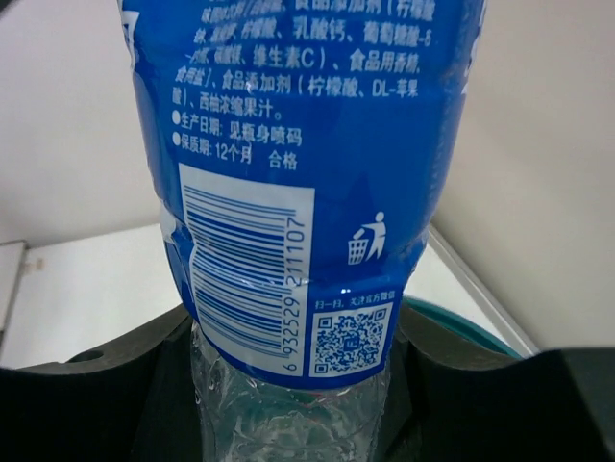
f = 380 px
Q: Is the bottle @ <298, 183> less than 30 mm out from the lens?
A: No.
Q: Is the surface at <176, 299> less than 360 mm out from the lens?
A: No.
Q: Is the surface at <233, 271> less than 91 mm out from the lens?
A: Yes.
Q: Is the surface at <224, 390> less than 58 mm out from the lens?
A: No.
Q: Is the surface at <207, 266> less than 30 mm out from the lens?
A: No.
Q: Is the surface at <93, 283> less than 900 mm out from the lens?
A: Yes.
